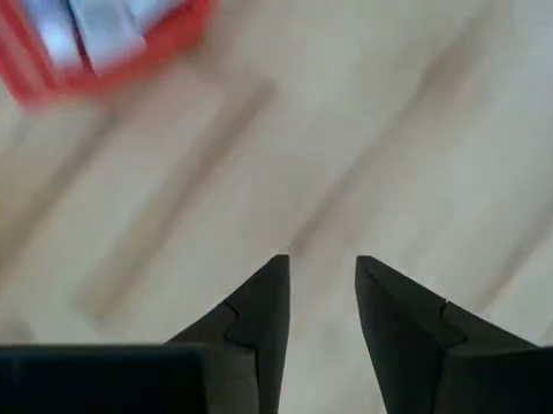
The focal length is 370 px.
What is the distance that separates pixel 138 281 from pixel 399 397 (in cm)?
21.3

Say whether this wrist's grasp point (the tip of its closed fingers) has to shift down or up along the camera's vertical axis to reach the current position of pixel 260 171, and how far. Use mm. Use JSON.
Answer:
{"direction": "up", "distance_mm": 43}

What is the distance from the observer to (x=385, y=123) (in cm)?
24.8

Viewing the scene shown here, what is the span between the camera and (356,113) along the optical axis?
247 mm

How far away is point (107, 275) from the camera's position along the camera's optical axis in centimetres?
25.2

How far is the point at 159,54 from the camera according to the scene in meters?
0.236

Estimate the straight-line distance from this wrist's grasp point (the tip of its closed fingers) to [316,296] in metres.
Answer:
0.152

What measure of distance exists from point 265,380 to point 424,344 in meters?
0.029

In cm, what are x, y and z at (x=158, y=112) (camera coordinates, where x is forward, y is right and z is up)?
(24.6, -7.7, 6.2)

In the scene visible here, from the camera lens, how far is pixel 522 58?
0.807 feet

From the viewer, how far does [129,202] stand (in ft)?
0.818

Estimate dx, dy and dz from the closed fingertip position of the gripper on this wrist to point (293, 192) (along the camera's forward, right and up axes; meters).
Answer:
(0.141, -0.003, 0.030)

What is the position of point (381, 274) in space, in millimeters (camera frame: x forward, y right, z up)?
(90, 26, -16)

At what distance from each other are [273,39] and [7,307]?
25.0 cm

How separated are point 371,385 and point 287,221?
132 millimetres

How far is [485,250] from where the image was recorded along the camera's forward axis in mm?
254

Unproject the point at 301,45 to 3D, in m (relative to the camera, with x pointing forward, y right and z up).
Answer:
(0.244, 0.016, 0.106)

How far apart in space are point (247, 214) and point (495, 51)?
201 millimetres

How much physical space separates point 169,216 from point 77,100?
95 mm

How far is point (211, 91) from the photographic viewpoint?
245mm

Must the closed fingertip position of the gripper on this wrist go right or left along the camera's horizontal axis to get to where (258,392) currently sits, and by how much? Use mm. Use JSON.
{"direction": "left", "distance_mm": 17}

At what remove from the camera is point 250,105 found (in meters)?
0.246
